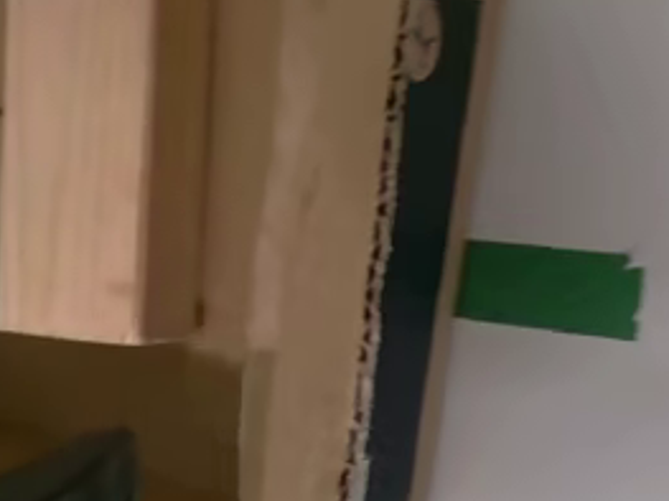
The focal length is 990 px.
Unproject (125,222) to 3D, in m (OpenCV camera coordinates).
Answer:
(-0.068, -0.009, 0.332)

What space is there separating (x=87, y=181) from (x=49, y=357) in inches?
3.84

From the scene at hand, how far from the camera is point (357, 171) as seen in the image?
15.8 centimetres

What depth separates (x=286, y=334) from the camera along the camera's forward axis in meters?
0.195

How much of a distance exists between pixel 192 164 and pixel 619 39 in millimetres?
150

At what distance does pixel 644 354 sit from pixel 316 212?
15.6 centimetres

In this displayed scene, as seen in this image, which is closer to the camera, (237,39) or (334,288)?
(334,288)

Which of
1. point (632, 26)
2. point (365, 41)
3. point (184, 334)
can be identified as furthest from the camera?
point (184, 334)

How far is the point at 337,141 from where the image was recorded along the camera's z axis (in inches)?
6.70

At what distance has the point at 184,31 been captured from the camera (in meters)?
0.343

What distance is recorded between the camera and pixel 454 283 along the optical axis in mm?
320

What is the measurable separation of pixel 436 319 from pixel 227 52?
12.2 centimetres

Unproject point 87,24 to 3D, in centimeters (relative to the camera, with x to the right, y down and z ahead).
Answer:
(-8.1, -7.5, 33.8)

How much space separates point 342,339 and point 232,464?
0.212 meters

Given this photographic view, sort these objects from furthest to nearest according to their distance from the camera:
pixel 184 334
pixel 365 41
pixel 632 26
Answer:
pixel 184 334 → pixel 632 26 → pixel 365 41

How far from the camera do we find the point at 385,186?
0.150 metres

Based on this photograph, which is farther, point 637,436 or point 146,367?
point 146,367

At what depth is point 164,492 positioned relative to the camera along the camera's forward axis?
0.366m

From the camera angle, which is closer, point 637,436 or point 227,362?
point 637,436

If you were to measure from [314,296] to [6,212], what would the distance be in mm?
207

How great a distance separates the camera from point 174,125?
1.121ft

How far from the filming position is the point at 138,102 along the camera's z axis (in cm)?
33.0

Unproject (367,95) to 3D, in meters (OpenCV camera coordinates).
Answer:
(0.005, -0.024, 0.157)
